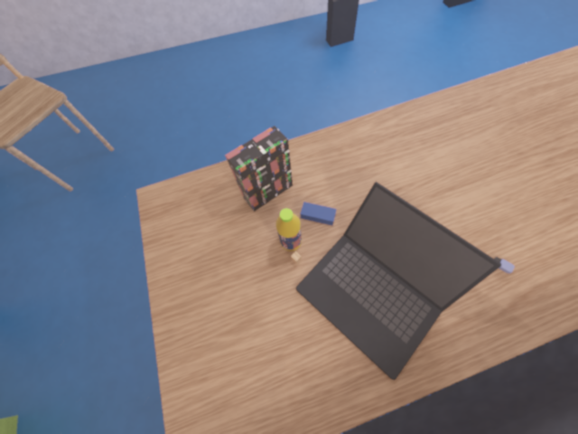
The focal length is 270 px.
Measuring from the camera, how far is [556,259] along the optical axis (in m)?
0.733

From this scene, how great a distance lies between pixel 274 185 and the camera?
0.819m

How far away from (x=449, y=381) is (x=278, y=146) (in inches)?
26.92

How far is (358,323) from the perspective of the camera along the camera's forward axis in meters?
0.686

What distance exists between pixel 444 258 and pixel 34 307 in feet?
6.561

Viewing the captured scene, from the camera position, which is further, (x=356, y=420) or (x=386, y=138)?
(x=386, y=138)

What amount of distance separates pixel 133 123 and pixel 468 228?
2.263 metres

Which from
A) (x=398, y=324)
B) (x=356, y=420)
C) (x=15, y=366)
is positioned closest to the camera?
(x=356, y=420)

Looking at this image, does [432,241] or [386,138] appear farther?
[386,138]

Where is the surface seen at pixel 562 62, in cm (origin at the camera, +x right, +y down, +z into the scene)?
(105.1, -59.2, 105.5)

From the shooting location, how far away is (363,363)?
2.154 ft

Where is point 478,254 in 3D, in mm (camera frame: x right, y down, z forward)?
(402, 80, 583)

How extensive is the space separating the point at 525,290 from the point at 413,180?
1.335 ft

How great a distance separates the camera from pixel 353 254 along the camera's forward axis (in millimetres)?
765

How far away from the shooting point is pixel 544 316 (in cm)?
67.5

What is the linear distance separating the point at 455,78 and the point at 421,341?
215.4 centimetres

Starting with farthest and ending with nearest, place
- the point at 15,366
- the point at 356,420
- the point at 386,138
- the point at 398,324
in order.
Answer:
the point at 15,366
the point at 386,138
the point at 398,324
the point at 356,420

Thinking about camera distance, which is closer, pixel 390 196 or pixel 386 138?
pixel 390 196

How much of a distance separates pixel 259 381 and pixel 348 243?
1.360 ft

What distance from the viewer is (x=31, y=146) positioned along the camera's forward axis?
205.4cm

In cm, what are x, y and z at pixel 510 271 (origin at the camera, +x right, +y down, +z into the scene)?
(57.6, 14.2, 71.3)

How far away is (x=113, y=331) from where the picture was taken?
4.665 feet

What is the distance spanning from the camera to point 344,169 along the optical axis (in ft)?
2.975
